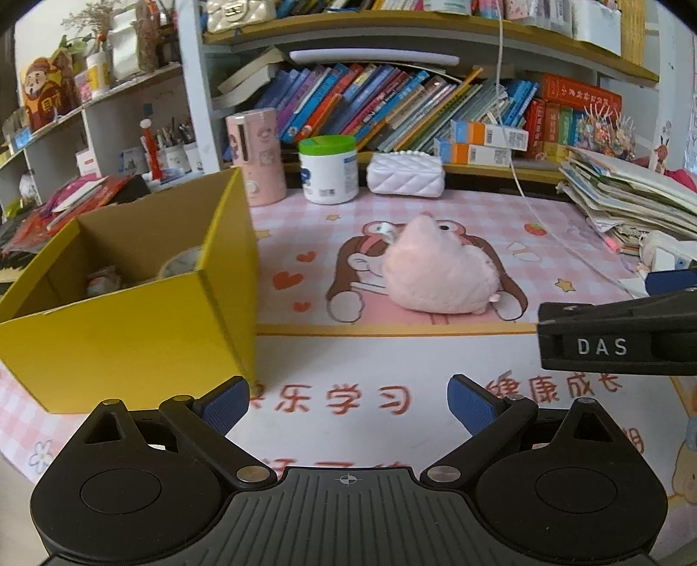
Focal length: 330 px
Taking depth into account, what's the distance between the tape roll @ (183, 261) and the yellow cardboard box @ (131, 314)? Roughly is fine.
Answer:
187 millimetres
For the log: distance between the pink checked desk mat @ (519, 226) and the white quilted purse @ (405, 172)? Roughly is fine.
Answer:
192 millimetres
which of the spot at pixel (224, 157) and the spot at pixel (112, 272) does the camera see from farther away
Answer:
The spot at pixel (224, 157)
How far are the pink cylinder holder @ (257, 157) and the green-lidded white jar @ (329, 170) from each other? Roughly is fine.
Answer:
121 millimetres
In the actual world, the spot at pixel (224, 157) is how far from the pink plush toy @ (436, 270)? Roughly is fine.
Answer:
526 millimetres
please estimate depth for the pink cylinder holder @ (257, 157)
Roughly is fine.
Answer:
467 millimetres
